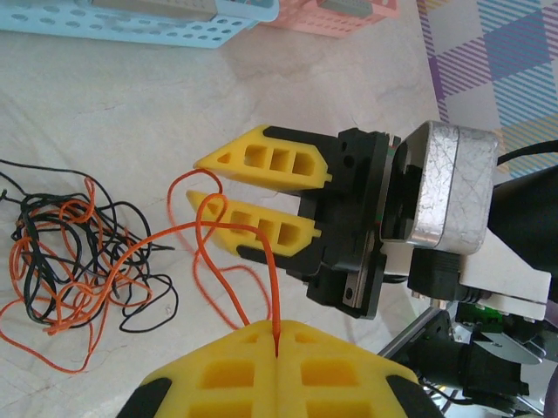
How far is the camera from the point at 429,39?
69.7 centimetres

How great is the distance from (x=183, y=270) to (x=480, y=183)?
236mm

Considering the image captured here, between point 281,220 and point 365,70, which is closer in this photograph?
point 281,220

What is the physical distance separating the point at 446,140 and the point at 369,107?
41.3 centimetres

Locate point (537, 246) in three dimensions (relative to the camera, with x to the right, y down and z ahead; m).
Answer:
(0.124, 0.017, 0.160)

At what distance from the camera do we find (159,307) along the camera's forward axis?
0.886ft

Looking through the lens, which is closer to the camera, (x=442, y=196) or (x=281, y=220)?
(x=442, y=196)

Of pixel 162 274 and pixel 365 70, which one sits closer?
pixel 162 274

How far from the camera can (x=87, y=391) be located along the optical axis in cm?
23.3

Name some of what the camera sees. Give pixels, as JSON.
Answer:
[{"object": "red-orange cable", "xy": [272, 300]}]

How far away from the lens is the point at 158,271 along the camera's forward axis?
27.3 cm

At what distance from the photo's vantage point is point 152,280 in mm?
269

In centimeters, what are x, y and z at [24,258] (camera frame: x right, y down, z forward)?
(-15.9, 3.1, 21.6)

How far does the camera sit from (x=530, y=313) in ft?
0.373

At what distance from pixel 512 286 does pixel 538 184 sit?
8.0 cm

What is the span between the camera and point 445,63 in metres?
0.684

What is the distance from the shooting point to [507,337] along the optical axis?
9.12 inches

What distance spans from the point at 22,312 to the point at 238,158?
0.176 meters
